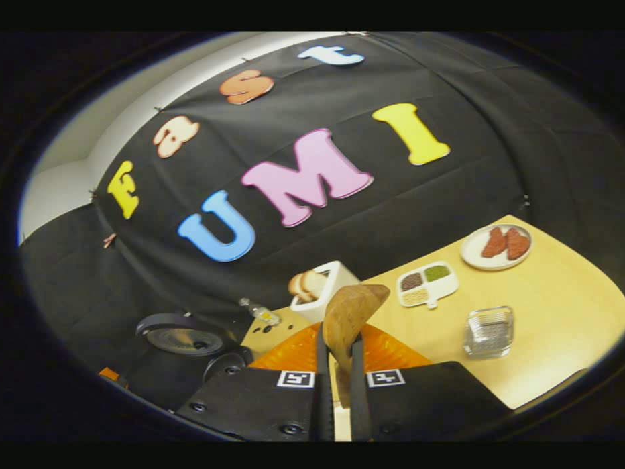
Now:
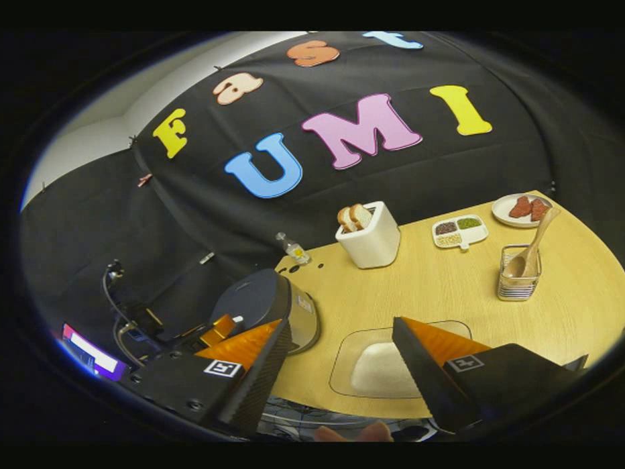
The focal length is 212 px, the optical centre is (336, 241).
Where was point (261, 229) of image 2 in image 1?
[228, 291]
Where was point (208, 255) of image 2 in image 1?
[185, 315]
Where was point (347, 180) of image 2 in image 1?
[302, 237]
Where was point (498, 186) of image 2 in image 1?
[466, 216]
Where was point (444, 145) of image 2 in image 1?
[398, 182]
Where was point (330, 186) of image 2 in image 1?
[286, 245]
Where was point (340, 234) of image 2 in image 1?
[295, 305]
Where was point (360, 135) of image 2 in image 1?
[304, 185]
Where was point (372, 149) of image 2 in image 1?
[320, 200]
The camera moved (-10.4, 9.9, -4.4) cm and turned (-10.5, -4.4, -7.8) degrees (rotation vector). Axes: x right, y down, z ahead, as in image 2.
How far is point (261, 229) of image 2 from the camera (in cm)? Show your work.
Same point in image 1: (228, 291)
Lens distortion: too large to triangulate
Depth by eye ≈ 100.2 cm
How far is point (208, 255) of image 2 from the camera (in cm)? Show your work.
Same point in image 1: (185, 315)
Lens distortion: too large to triangulate
Depth by eye ≈ 103.7 cm
